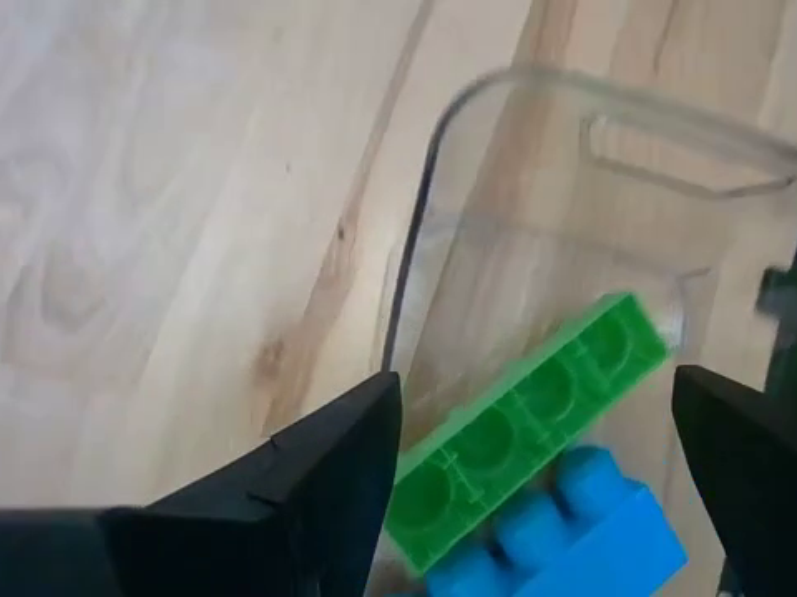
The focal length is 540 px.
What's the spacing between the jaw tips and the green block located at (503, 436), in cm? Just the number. 8.7
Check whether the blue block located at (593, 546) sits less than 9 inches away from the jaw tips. yep
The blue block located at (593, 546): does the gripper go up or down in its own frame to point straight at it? down
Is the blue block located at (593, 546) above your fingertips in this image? nope
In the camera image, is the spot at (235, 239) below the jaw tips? nope
